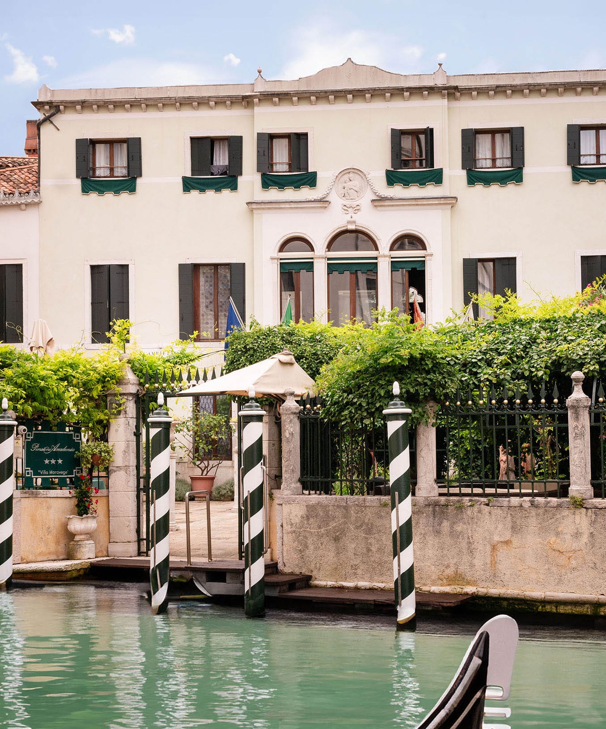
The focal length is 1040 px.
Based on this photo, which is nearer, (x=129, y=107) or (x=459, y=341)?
(x=459, y=341)

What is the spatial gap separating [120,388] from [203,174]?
11.0 metres

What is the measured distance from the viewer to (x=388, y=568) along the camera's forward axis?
1079cm

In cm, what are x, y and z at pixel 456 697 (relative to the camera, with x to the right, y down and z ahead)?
(52, 114, 357)

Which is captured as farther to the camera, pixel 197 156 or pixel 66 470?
pixel 197 156

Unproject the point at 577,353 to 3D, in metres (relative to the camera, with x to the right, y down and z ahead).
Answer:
(2.93, -0.11, 11.14)

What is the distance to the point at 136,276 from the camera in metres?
23.4

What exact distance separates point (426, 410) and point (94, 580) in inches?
185

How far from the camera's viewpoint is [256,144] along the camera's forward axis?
910 inches

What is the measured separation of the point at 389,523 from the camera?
1077 centimetres

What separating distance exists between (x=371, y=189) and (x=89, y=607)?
1403 cm

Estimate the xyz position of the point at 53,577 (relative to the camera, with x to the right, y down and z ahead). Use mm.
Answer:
(-2997, 2566, 12521)

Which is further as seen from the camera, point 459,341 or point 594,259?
point 594,259

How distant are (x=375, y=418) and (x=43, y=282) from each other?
14217 millimetres

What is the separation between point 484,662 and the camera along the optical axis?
11.6ft

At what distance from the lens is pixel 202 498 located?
21.7m

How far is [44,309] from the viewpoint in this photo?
76.7 ft

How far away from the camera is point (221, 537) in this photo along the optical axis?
48.0 ft

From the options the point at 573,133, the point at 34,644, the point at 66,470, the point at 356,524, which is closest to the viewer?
the point at 34,644

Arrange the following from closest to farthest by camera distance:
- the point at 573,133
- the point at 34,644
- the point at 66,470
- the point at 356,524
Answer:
the point at 34,644, the point at 356,524, the point at 66,470, the point at 573,133

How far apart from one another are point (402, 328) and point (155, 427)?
2.86 metres

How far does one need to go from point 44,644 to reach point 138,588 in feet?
9.73

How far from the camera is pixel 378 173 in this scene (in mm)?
22969
